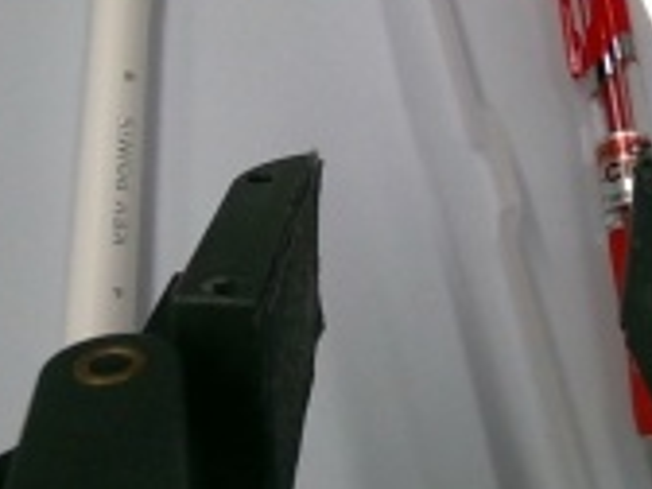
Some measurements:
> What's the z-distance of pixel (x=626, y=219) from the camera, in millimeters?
about 164 mm
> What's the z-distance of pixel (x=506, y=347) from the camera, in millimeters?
about 167 mm
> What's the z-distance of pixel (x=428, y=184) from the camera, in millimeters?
about 178 mm
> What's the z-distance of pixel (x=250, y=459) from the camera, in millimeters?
about 77 mm
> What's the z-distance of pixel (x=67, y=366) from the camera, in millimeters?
about 71 mm
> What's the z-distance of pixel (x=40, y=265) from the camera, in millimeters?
about 183 mm
